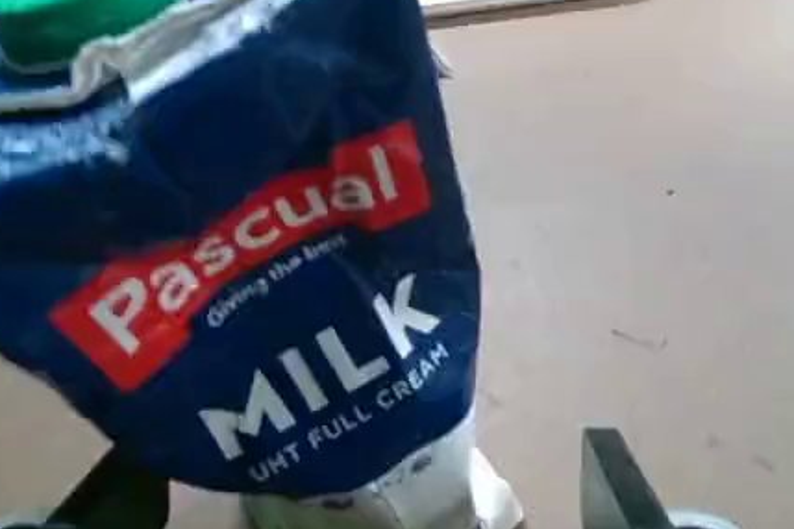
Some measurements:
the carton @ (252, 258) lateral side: left
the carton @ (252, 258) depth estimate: 10 cm
